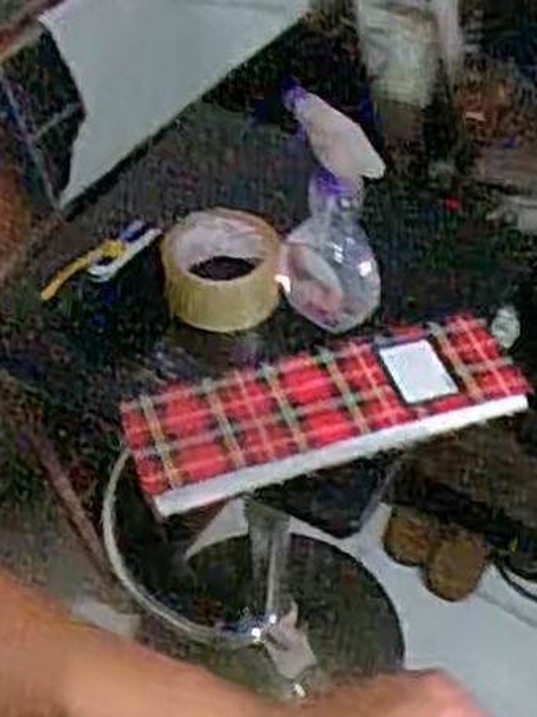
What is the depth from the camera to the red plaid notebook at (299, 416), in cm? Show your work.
Edge pixels: (132, 462), (504, 352)
Real size parallel to the image plane ≈ 30.8 cm
Size in the image = √((504 - 132)² + (462 - 352)²) = 388 px
Focal length ≈ 1120 px
Depth = focal length · real size / size in the image = 1120 · 30.8 / 388 = 88.9 cm
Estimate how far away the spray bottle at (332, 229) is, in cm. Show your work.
Edge pixels: (334, 106), (328, 331)
Real size parallel to the image plane ≈ 18.3 cm
Size in the image = √((334 - 328)² + (331 - 106)²) = 225 px
Depth = focal length · real size / size in the image = 1120 · 18.3 / 225 = 91.1 cm
